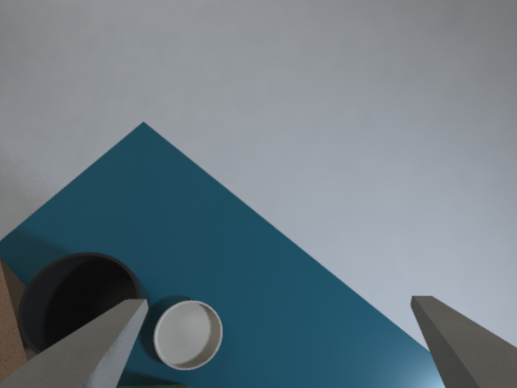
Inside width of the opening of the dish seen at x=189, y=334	7.4 centimeters
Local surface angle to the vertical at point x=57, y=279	3°
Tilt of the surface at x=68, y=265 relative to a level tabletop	88°
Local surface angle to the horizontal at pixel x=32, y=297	88°
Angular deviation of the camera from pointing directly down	23°
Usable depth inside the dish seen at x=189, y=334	0.9 centimeters
